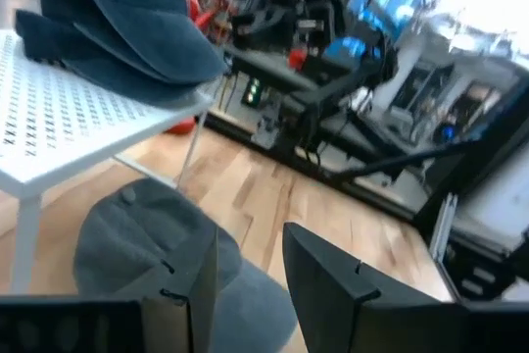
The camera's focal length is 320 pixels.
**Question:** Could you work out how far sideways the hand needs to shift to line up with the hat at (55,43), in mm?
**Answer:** 172 mm to the left

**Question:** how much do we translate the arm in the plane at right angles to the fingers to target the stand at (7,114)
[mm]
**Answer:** 156 mm to the left, 24 mm up

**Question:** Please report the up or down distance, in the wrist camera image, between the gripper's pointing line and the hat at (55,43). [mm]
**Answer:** 75 mm up

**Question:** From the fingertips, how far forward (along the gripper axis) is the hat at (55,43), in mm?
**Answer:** about 233 mm

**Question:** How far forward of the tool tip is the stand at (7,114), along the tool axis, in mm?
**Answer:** about 118 mm

